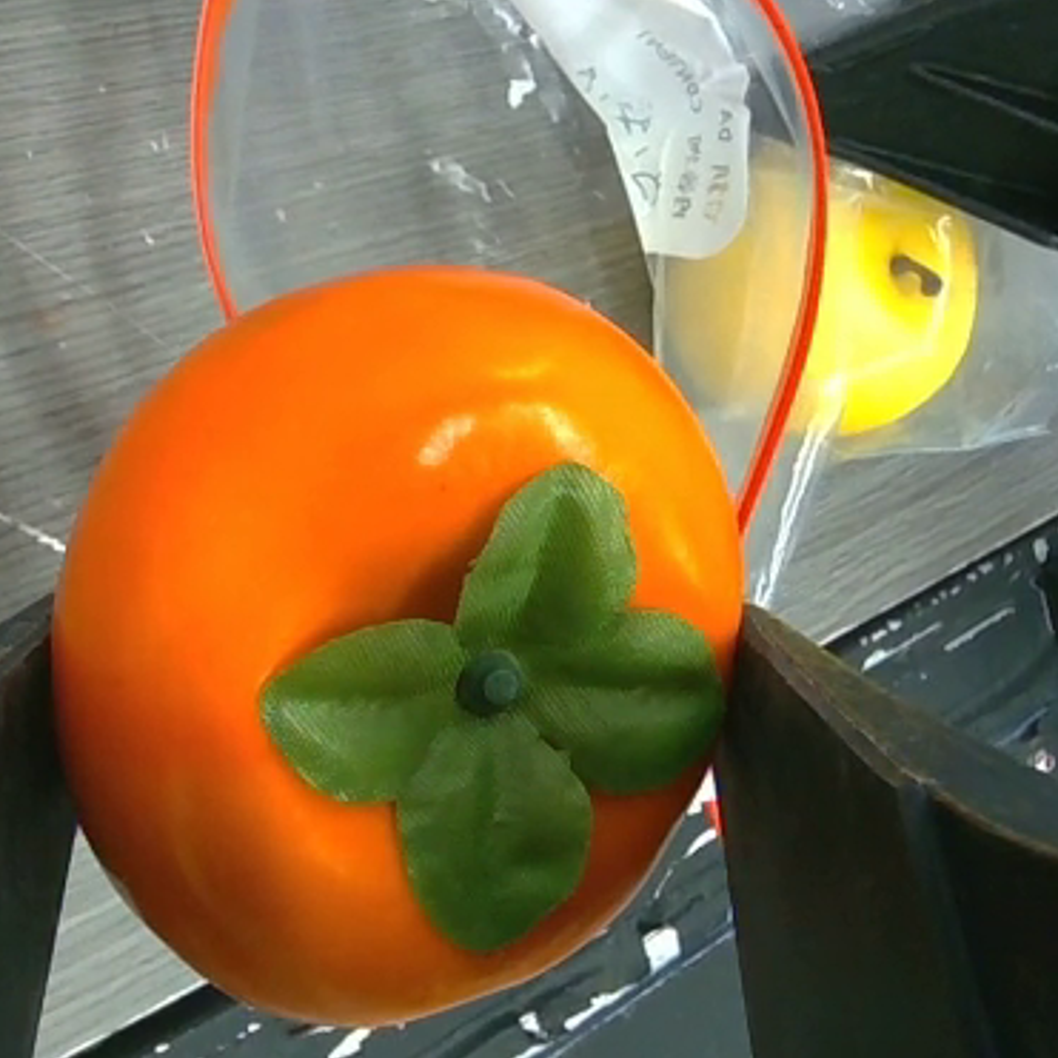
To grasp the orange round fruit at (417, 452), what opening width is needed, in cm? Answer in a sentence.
The orange round fruit at (417, 452) measures 7.3 centimeters across.
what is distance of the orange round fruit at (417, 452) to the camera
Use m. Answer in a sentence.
Looking through the camera, the orange round fruit at (417, 452) is about 0.111 meters away.
